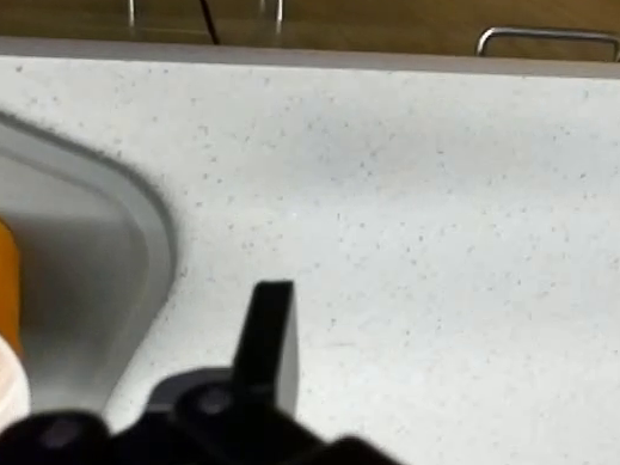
Out of the surface at <529, 262> and the surface at <118, 181>, which is closer in?
A: the surface at <529, 262>
B: the surface at <118, 181>
B
Out of the surface at <34, 140> and the surface at <332, 264>, which is closer in?
A: the surface at <332, 264>
B: the surface at <34, 140>
B
Out of the surface at <109, 381> and the surface at <155, 30>, which is closer in?
A: the surface at <155, 30>
B: the surface at <109, 381>
B
Estimate depth: the surface at <222, 207>.
A: 24.0 cm
B: 44.7 cm
B
Could you tell me how far apart the surface at <529, 262> and the surface at <118, 181> really are?
A: 50.9 cm
B: 111.5 cm
C: 243.9 cm
D: 23.3 cm
D
